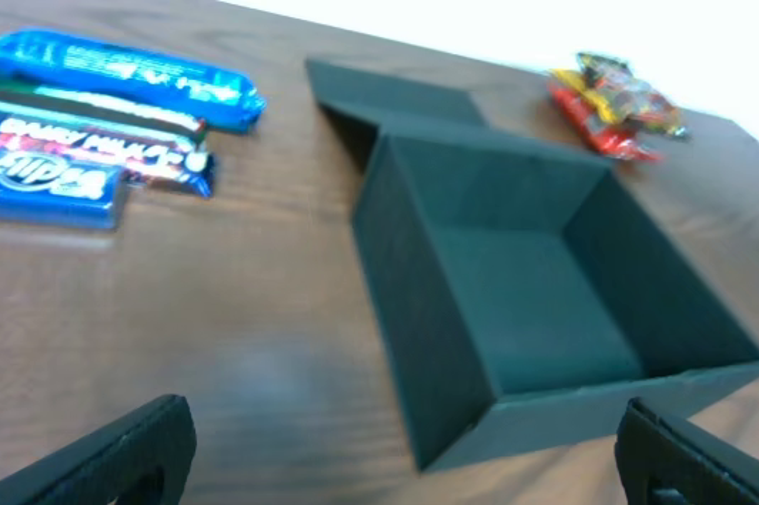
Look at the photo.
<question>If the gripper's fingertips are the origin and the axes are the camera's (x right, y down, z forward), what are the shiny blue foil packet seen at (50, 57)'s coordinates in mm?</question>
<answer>(-226, -163, 202)</answer>
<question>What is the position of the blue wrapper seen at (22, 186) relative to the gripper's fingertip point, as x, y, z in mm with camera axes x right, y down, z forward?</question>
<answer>(-199, -71, 146)</answer>
